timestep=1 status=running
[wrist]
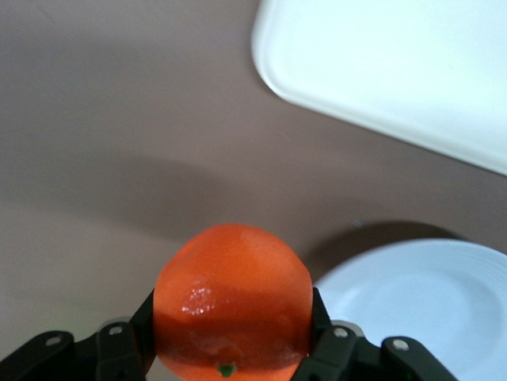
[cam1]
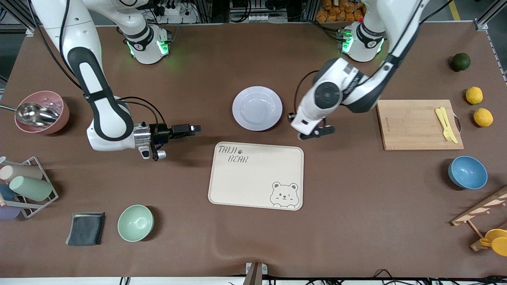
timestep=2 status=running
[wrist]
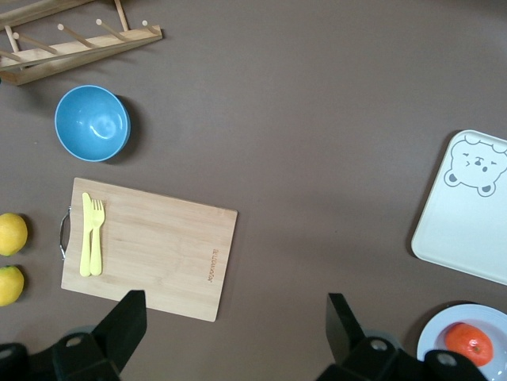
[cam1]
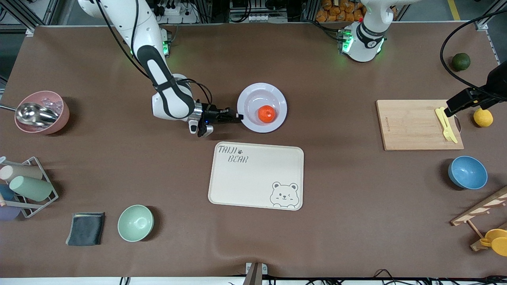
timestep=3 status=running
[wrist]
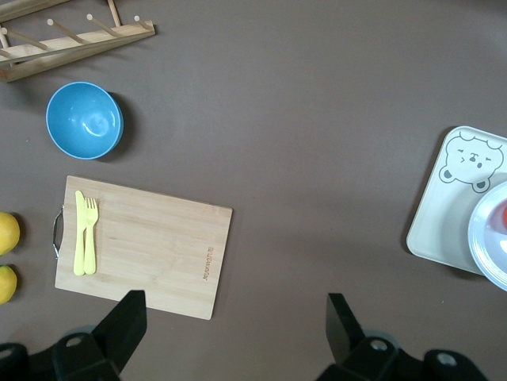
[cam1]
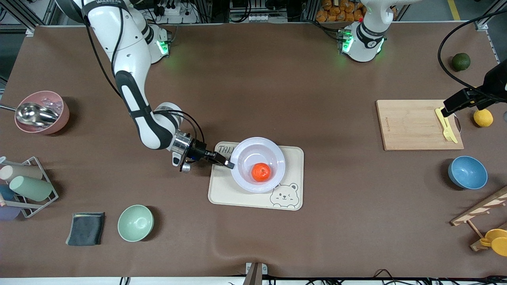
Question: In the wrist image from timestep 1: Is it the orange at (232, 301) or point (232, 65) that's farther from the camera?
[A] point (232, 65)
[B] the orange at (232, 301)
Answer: [A]

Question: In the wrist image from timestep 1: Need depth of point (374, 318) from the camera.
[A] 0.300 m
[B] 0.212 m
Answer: [A]

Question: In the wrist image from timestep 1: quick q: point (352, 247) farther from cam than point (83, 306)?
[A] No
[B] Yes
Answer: [A]

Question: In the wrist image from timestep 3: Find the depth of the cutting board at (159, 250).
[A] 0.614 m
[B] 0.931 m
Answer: [A]

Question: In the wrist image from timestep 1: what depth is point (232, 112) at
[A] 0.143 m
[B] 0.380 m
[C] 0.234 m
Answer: [C]

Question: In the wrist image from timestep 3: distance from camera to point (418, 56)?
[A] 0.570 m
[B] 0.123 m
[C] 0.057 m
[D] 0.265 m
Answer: [A]

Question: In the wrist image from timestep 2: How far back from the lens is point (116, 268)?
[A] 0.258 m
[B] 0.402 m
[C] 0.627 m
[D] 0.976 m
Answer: [C]

